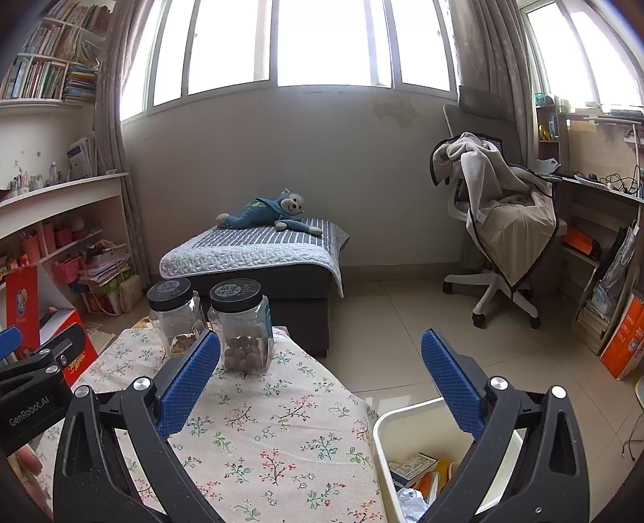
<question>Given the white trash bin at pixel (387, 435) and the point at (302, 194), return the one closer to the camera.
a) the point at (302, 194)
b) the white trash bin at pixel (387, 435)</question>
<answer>b</answer>
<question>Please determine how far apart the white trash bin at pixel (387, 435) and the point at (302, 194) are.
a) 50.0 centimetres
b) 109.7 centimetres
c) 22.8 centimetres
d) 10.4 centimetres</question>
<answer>b</answer>
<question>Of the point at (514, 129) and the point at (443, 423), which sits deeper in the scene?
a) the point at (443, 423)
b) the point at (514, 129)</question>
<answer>b</answer>
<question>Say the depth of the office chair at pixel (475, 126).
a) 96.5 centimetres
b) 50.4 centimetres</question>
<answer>a</answer>
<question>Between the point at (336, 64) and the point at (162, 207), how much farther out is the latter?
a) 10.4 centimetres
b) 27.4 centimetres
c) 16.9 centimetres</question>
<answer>c</answer>
